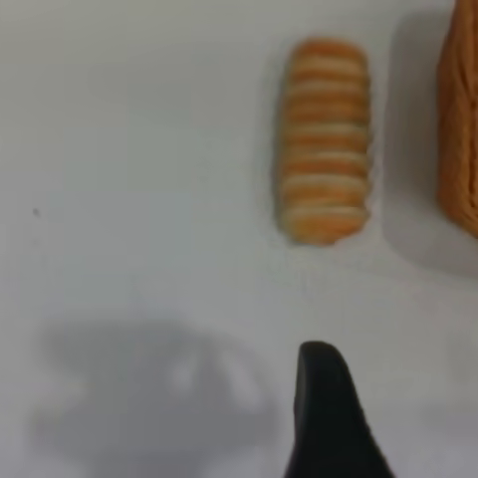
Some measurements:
Prompt: I'd like the real length of the bread, please. A rough figure will do.
Response: I make the bread about 0.14 m.

Prompt: How wide do my fingers need to spread to hold the bread? A rough figure will do.
Response: About 0.06 m.

Prompt: the depth at the bread? A rough figure will do.
Response: It's roughly 0.40 m from the lens.

